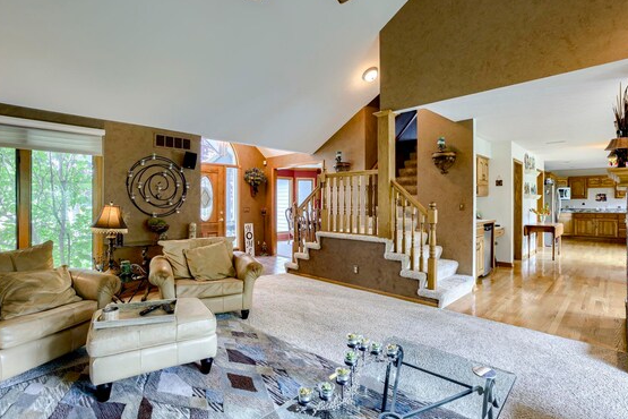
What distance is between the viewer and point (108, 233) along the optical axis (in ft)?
12.9

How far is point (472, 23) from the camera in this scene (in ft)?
12.9

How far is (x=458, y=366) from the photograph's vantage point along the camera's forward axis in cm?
215

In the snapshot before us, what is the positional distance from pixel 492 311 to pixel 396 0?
4.15 m

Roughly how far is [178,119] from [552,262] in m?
7.94

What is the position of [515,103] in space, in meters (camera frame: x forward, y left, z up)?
(4.42, -2.58, 1.36)

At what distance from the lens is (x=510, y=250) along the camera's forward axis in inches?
268

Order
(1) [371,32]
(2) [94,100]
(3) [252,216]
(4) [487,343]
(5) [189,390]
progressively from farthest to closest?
(3) [252,216] → (1) [371,32] → (2) [94,100] → (4) [487,343] → (5) [189,390]

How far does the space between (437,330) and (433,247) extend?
3.62 feet

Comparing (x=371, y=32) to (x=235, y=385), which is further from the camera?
(x=371, y=32)

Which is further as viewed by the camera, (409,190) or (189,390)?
(409,190)

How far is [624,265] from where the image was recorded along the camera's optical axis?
692 centimetres

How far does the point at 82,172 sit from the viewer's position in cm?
454

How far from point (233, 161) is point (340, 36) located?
4.00m

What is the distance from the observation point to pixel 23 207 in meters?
3.97

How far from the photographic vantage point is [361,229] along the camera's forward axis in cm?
528

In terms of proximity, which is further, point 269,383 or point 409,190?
point 409,190

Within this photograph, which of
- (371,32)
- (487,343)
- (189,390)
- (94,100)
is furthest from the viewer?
(371,32)

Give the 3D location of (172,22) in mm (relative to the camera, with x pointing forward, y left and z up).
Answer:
(3547, 1554, 2048)

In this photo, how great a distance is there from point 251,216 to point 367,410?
666cm

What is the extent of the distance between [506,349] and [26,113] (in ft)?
19.2

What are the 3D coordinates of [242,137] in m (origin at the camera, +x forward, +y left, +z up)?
(5.93, 1.30, 1.30)

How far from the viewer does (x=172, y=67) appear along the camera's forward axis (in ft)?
13.4
